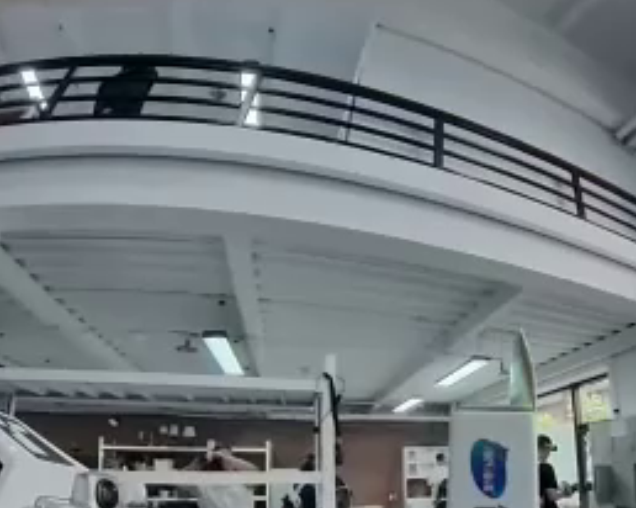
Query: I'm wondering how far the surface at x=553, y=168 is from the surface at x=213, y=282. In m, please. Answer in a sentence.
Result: It's about 3.22 m.
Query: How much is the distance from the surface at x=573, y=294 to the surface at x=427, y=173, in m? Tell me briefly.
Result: About 1.36 m apart.
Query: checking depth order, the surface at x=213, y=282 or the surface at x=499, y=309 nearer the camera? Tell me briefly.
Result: Going with the surface at x=499, y=309.
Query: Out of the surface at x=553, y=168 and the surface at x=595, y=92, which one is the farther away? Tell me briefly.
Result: the surface at x=595, y=92
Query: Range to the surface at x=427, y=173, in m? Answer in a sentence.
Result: I'd estimate 2.30 m.
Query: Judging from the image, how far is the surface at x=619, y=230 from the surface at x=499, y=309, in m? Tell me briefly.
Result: About 1.59 m apart.
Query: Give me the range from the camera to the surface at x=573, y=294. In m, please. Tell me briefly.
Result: Estimated at 2.31 m.
